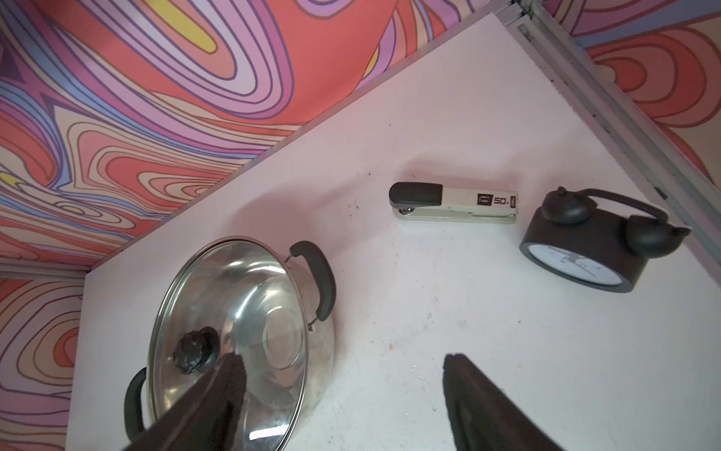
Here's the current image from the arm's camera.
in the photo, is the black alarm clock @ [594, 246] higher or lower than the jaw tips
In the photo, the black alarm clock @ [594, 246] appears higher than the jaw tips.
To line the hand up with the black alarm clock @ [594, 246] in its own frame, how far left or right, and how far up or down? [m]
Aligning the claw with the black alarm clock @ [594, 246] in gripper coordinates takes 0.204 m right and 0.021 m down.
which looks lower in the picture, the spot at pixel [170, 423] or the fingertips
The spot at pixel [170, 423] is lower in the picture.
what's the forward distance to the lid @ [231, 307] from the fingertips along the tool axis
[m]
Along the tool axis, the lid @ [231, 307] sits beyond the tool tip by 0.264 m.
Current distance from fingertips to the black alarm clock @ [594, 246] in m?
The distance separating the black alarm clock @ [594, 246] from the fingertips is 0.238 m.
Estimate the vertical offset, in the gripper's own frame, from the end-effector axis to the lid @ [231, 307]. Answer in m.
For the arm to point straight at the lid @ [231, 307], its up/down shift in the tool frame is 0.223 m down.
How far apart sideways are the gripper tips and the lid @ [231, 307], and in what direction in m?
Relative to the jaws, the side-to-side position of the lid @ [231, 307] is 0.202 m left.
